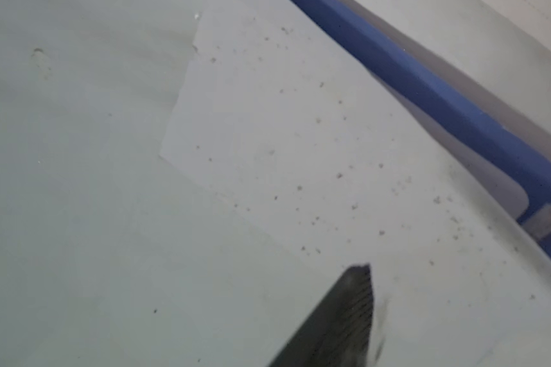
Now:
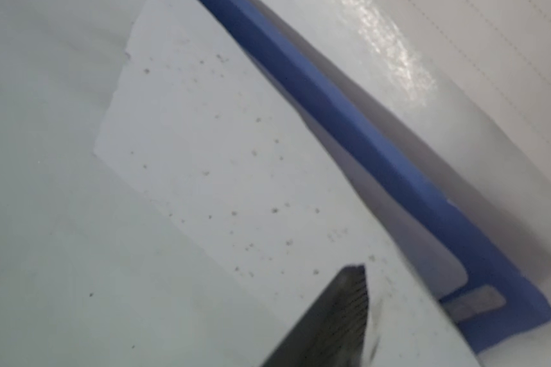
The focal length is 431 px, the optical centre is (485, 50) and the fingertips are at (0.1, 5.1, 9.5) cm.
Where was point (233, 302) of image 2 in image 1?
[301, 284]
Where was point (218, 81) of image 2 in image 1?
[282, 54]
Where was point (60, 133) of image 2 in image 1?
[126, 142]
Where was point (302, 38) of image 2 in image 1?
[357, 2]
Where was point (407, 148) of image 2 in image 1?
[461, 86]
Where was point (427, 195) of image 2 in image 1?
[484, 126]
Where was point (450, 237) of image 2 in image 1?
[509, 162]
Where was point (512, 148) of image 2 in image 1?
out of view
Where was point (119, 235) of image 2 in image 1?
[184, 239]
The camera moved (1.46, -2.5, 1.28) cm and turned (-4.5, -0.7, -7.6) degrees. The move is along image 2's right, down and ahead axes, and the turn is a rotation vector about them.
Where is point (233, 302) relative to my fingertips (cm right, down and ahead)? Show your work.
Match in image 1: (301, 284)
Lens distortion: small
Corrected for the turn = (301, 284) rotated by (4.5, 0.7, 7.6) degrees = (288, 216)
Shift in y = 216 - 302 = -86 px
Pixels from centre = 216 - 50 = 166 px
Depth = (focal length × move down - pixels from centre × move ahead) / shift = (431 × (-2.5) - 166 × 1.28) / (-86) = (-1077.5 - 212.48) / (-86) = -1289.98 / (-86) = 15.0 cm
Right of the camera ≈ -8.8 cm
Down from the camera ≈ 8.2 cm
From the fingertips = (right, down, depth) - fingertips = (-8.8, 8.2, 15.0) - (0.1, 5.1, 9.5) = (-8.9, 3.1, 5.5) cm
Between the fingers? no
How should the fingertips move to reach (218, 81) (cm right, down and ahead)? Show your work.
Match in image 1: (282, 54)
Lens distortion: small
Corrected for the turn = (282, 54) rotated by (4.5, 0.7, 7.6) degrees = (291, -6)
Shift in y = -6 - 81 = -87 px
Pixels from centre = -6 - 50 = -56 px
Depth = (focal length × move down - pixels from centre × move ahead) / shift = (431 × (-2.5) - (-56) × 1.28) / (-87) = (-1077.5 - (-71.68)) / (-87) = -1005.82 / (-87) = 11.6 cm
Right of the camera = (x - centre x) × depth / focal length = (218 - 485) × 11.6 / 431 = -7.2 cm
Down from the camera = (y - centre y) × depth / focal length = (81 - 50) × 11.6 / 431 = 0.8 cm
From the fingertips = (right, down, depth) - fingertips = (-7.2, 0.8, 11.6) - (0.1, 5.1, 9.5) = (-7.3, -4.3, 2.1) cm
Between the fingers? no
